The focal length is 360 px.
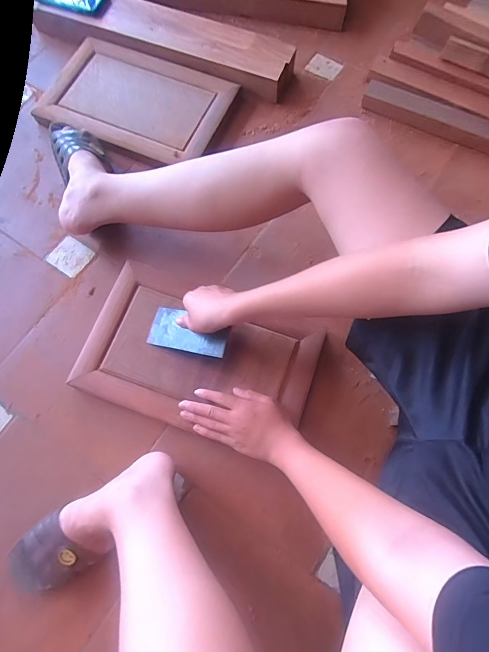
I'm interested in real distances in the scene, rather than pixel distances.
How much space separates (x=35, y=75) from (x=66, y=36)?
12.1 cm

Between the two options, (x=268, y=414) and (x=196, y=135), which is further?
(x=196, y=135)

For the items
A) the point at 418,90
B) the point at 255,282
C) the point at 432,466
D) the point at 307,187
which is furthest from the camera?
the point at 418,90

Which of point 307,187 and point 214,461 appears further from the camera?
point 214,461

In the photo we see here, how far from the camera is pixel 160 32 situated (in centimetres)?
77.3

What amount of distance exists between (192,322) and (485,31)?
0.835 meters

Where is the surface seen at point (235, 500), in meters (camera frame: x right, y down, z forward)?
(-0.014, 0.267, 0.543)

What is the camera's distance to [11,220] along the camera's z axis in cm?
69.6

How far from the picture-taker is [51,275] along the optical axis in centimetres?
65.9

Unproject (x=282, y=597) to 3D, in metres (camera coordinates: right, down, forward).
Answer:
(0.055, 0.389, 0.511)

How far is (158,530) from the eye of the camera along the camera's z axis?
1.242 feet

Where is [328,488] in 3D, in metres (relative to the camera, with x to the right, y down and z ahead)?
(0.085, 0.164, 0.360)

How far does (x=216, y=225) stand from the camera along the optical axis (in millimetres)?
559

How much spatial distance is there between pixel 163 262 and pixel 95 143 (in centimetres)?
27.7

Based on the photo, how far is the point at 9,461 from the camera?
1.852ft

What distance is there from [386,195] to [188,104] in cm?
51.8

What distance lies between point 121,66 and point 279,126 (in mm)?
369

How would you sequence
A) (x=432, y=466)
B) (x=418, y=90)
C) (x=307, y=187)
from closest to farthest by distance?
1. (x=432, y=466)
2. (x=307, y=187)
3. (x=418, y=90)

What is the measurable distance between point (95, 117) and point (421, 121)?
0.661m

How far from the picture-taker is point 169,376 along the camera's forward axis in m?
0.571

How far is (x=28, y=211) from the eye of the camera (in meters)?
0.700

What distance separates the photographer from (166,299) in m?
0.613

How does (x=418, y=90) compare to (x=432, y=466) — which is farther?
(x=418, y=90)
